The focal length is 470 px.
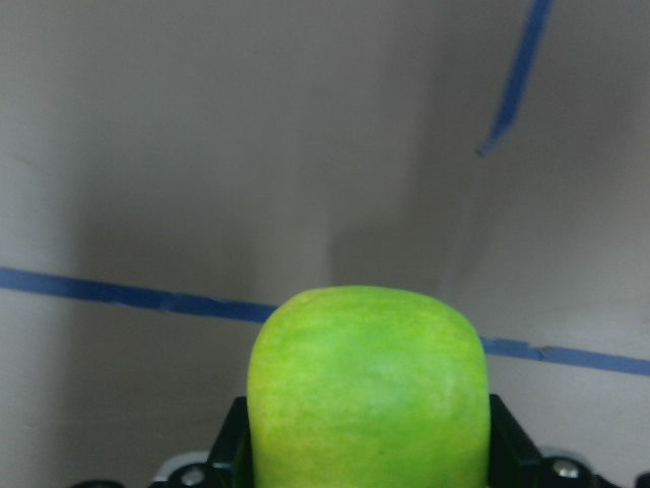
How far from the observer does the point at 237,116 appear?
0.20 meters

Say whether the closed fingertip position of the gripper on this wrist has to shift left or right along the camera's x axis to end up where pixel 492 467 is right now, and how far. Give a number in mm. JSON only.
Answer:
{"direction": "right", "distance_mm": 36}

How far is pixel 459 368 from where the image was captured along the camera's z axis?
0.14m

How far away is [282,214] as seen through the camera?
209mm

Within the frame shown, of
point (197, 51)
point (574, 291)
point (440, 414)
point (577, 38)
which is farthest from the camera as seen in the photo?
point (574, 291)

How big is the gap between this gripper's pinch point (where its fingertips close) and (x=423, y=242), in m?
0.09

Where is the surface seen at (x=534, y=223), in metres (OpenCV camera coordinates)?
(0.099, -0.010, 0.228)

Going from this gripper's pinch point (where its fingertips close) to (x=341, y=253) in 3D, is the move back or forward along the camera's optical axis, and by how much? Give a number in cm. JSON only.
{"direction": "forward", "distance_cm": 5.6}

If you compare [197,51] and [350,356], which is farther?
[197,51]

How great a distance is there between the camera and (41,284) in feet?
0.66

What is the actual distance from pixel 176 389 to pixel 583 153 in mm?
223

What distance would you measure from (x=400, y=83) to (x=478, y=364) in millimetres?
121

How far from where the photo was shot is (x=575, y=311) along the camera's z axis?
0.24 m

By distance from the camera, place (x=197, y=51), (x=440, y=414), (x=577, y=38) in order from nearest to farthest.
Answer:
(x=440, y=414), (x=197, y=51), (x=577, y=38)

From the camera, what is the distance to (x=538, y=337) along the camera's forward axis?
24.2cm

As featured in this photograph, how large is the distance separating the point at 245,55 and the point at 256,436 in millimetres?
145

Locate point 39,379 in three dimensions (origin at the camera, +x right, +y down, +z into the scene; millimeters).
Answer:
(-131, 61, 211)

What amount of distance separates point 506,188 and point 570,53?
66 millimetres

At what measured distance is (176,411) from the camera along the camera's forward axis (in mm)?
223

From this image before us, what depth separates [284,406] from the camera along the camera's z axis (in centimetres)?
13.1

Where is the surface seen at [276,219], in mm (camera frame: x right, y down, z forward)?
(-23, -11, 209)

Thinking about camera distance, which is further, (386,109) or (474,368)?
(386,109)

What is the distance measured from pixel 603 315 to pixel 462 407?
15.2cm

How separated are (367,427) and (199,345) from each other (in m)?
0.11

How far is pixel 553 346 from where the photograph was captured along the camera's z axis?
245 mm

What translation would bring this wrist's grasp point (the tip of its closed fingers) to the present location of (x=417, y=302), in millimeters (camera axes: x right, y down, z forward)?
(20, -37, 7)
